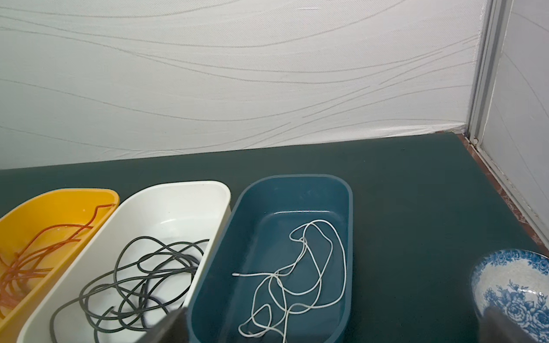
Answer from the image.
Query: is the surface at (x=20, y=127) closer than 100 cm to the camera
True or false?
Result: true
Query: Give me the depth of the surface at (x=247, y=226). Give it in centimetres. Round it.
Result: roughly 45 cm
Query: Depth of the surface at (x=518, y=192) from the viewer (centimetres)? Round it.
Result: roughly 46 cm
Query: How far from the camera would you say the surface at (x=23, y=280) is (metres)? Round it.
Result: roughly 0.50 m
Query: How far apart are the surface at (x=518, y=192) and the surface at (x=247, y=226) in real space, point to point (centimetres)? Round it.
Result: roughly 47 cm
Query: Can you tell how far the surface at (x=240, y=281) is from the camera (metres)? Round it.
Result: roughly 0.40 m
